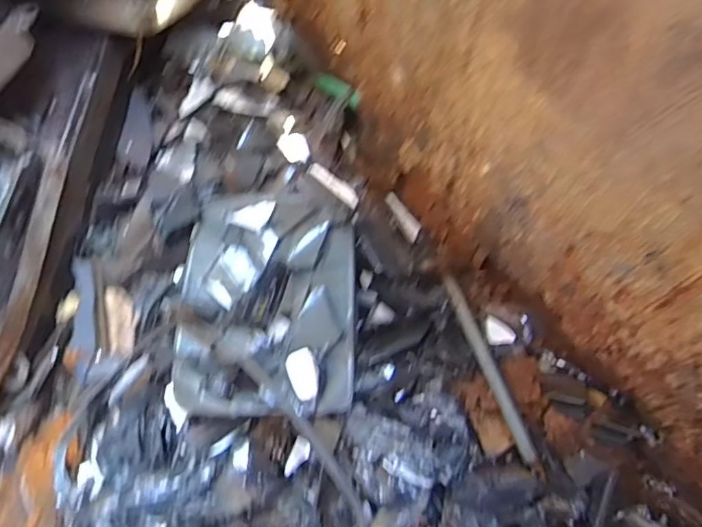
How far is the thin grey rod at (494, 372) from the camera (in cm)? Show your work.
Edges: (445, 275), (534, 463)
Real size ≈ 25.6 cm
Size in the image = √((534 - 445)² + (463 - 275)²) = 208 px
Focal length ≈ 490 px
Distance = focal length · real size / size in the image = 490 · 25.6 / 208 = 60.3 cm
